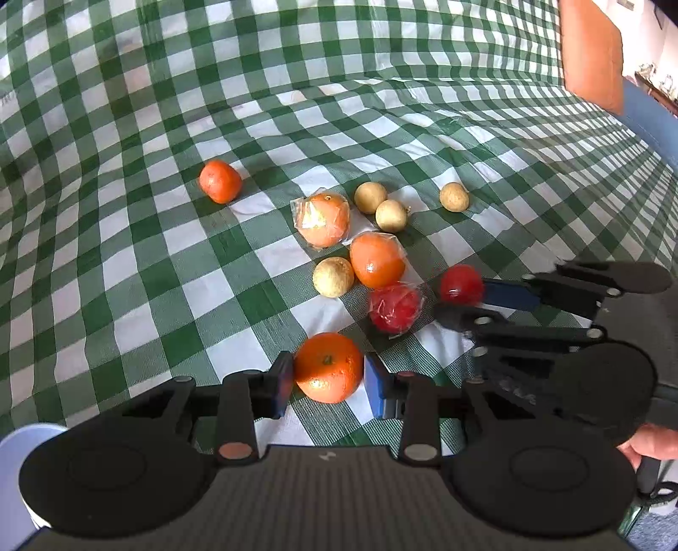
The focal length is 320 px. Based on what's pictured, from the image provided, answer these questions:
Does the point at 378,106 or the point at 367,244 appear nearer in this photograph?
the point at 367,244

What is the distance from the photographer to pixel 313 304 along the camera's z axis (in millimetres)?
199

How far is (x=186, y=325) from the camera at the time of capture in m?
0.187

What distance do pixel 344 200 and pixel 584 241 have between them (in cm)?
25.4

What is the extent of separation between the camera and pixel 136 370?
0.548 ft

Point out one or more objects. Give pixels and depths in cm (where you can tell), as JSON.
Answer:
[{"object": "red fruit", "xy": [461, 285], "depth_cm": 17.8}, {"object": "orange panel", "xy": [593, 55]}]

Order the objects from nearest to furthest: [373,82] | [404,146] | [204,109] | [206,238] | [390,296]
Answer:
1. [390,296]
2. [206,238]
3. [404,146]
4. [204,109]
5. [373,82]

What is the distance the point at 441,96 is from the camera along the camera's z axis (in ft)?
1.278

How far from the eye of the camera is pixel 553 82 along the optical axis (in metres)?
0.563

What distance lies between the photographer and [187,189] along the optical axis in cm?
25.8

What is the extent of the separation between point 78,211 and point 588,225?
54.3cm

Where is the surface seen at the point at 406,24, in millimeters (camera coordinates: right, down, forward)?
(123, -416, 372)

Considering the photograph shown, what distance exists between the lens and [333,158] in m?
0.287

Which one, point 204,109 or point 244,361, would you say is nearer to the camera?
point 244,361

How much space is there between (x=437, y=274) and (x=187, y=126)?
12.69 inches

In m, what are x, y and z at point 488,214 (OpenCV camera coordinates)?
(0.142, -0.061, 0.253)

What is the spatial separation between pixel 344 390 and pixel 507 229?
20.4 centimetres

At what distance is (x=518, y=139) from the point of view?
0.347 m
